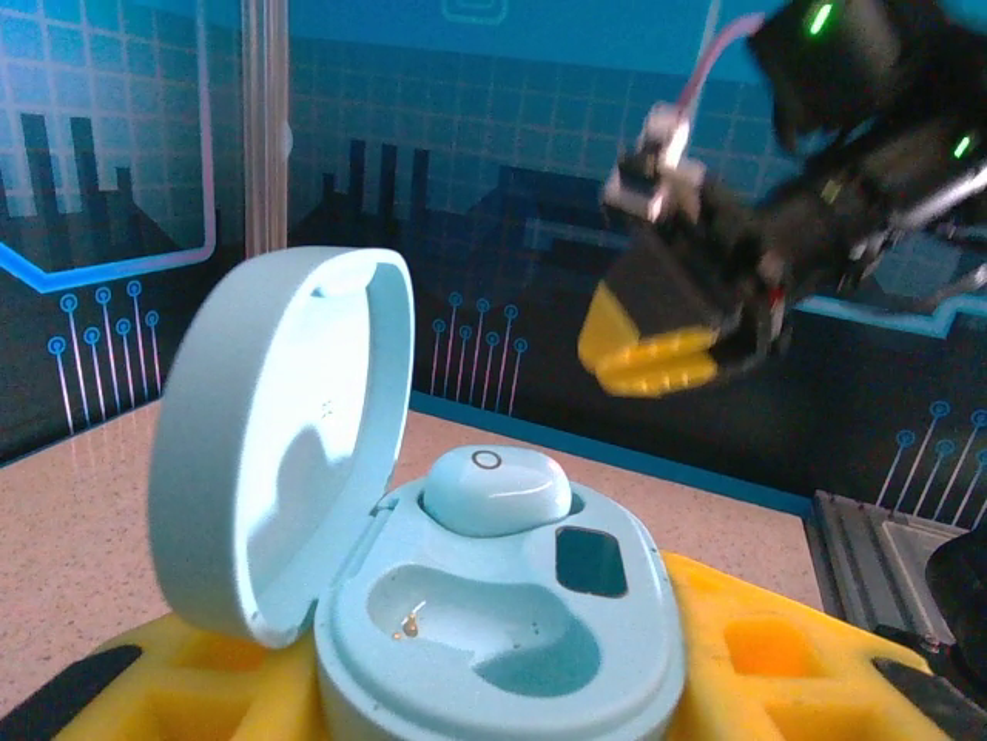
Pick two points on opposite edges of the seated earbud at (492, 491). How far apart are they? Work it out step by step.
True span ≈ 2.4 cm
Edges: (424, 491), (571, 491)
Span in pixels = 571 - 424 = 147 px
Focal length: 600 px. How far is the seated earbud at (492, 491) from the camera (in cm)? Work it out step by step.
Distance from the camera = focal length * true span / span in pixels = 600 * 2.4 / 147 = 9.8 cm
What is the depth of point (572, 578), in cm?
8.5
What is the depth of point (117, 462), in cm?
55.9
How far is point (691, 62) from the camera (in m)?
0.587
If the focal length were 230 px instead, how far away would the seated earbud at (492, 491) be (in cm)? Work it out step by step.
Distance from the camera = focal length * true span / span in pixels = 230 * 2.4 / 147 = 3.8 cm
